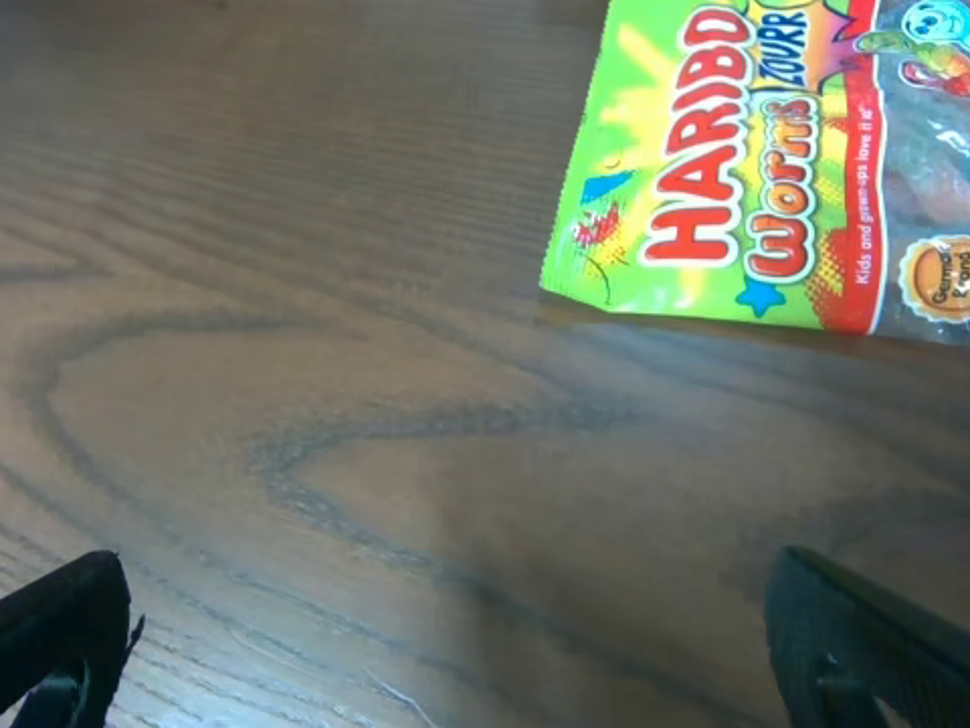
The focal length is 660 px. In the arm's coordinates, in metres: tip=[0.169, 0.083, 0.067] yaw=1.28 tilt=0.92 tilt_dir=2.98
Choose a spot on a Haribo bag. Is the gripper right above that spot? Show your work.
Haribo bag: at (827, 180)
Where the gripper would land: (489, 645)
Gap right in the picture ~ 0.102 m
Gap up in the picture ~ 0.119 m
Picture right, in the arm's axes = (cos(yaw), sin(yaw)) = (cos(1.28), sin(1.28)) = (0.287, 0.958)
Picture up, in the arm's axes = (-sin(yaw), cos(yaw)) = (-0.958, 0.287)
Move = gap right * picture right + gap up * picture up = 0.102 * (0.287, 0.958) + 0.119 * (-0.958, 0.287) = (-0.085, 0.132) m
New position = tip + move = (0.169, 0.083) + (-0.085, 0.132) = (0.084, 0.215) m
Distance to move = sqrt((-0.085)**2 + 0.132**2) = 0.157 m
Lined up (within 0.02 m)? 0.157 >= 0.02, so no
